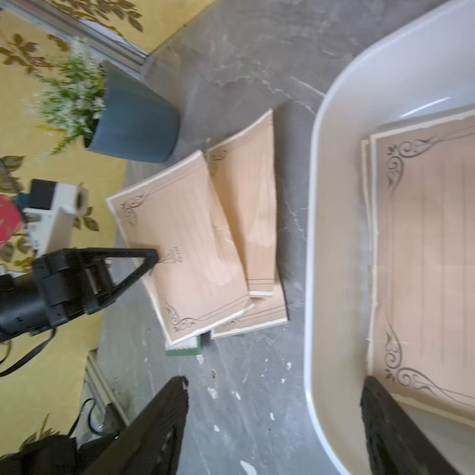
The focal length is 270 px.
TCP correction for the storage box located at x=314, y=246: right by 3.1 centimeters, then up by 0.2 centimeters
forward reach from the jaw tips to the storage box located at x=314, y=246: 10.0 centimeters
